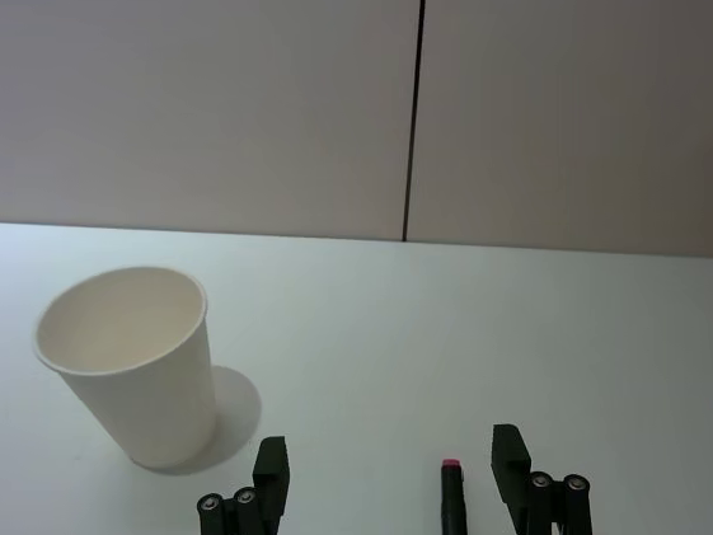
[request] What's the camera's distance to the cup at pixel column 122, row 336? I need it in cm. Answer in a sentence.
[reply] In this image, the depth of the cup at pixel column 122, row 336 is roughly 31.5 cm.
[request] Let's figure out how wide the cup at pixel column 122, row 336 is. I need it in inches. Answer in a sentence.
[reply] The width of the cup at pixel column 122, row 336 is 3.2 in.
